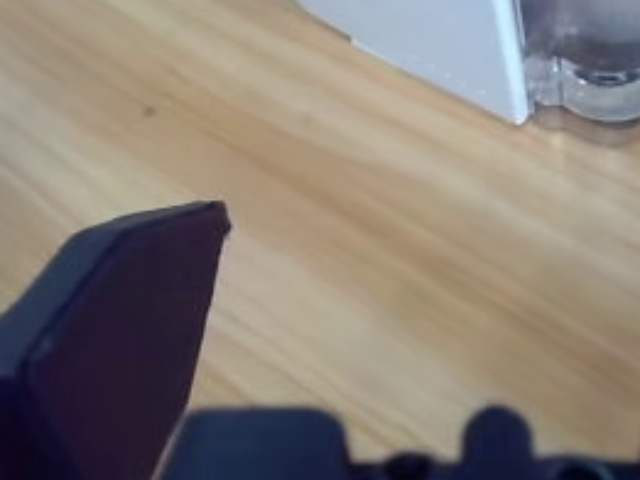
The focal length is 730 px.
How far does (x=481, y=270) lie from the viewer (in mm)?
369

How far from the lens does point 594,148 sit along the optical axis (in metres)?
0.373

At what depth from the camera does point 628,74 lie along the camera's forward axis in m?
0.316

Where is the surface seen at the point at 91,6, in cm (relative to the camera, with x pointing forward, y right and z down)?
(53.4, -14.6, -15.5)

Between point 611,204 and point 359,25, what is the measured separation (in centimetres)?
17.9

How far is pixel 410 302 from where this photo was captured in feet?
1.232

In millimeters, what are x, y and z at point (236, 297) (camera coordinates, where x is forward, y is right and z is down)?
(411, -43, 31)

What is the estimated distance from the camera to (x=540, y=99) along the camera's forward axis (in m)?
0.371

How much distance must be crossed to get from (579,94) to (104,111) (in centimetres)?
29.5

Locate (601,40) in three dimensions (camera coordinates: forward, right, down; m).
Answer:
(0.298, 0.120, -0.087)

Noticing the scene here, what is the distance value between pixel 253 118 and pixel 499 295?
18.7 centimetres

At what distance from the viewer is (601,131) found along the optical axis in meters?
0.365

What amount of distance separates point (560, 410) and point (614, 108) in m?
0.153

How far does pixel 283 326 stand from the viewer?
1.295 ft

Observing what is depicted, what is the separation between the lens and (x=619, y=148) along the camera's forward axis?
1.209 feet

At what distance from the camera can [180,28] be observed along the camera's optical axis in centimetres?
50.2
